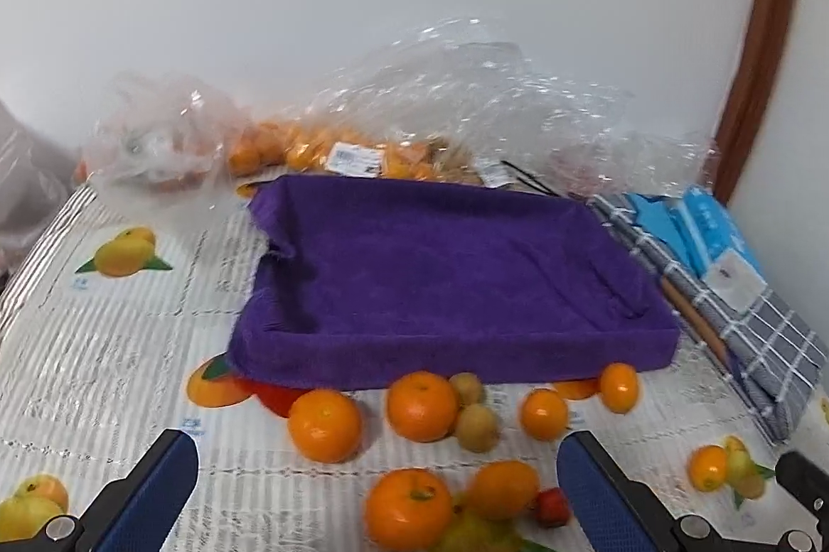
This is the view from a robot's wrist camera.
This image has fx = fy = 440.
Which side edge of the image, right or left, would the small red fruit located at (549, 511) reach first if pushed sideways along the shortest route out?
Right.
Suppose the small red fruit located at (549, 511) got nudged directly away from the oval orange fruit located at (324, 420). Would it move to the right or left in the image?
Right.
